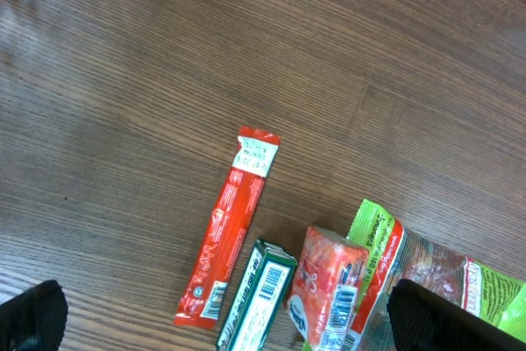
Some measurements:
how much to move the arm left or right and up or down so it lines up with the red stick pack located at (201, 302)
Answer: Move 0.020 m to the left and 0.113 m down to align with the red stick pack.
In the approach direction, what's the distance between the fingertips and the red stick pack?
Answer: Around 0.107 m to go.
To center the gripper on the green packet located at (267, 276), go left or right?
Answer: Right, I think.
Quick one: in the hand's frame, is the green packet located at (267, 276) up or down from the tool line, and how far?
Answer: The TCP, moving up or down in the tool frame to center on the green packet located at (267, 276), needs to go 0.084 m down.
